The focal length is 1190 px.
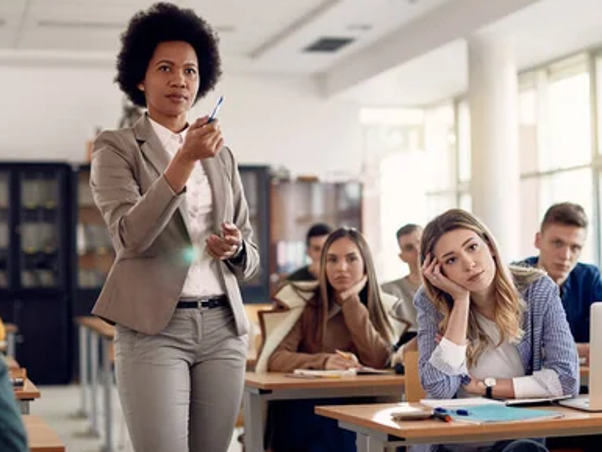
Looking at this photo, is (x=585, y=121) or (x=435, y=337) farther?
(x=585, y=121)

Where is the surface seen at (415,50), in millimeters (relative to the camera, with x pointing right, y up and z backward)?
(991, 1520, -10289)

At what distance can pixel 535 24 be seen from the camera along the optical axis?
353 inches

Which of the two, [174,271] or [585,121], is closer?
[174,271]

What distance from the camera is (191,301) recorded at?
283 cm

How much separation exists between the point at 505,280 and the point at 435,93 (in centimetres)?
927

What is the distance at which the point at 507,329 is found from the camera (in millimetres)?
3332

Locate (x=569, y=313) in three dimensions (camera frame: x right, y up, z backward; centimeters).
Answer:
(106, -35, -471)

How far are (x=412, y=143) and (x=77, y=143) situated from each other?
3850 millimetres

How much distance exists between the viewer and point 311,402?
438cm

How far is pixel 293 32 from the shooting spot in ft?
35.3

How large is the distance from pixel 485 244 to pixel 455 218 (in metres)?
0.12

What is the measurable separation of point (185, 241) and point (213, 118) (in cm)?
32

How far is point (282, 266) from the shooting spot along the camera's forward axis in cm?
1253

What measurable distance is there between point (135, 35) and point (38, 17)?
294 inches

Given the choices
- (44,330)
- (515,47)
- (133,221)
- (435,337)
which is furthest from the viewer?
(44,330)

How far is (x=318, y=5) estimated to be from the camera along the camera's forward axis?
990 cm

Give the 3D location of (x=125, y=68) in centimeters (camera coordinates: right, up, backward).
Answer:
(-46, 42, -311)

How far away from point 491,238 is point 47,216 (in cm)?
903

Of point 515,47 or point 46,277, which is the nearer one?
point 515,47

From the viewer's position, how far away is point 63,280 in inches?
468

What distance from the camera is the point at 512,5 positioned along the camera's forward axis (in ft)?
28.0

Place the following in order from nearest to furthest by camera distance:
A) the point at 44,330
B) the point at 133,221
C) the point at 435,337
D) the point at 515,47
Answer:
the point at 133,221, the point at 435,337, the point at 515,47, the point at 44,330
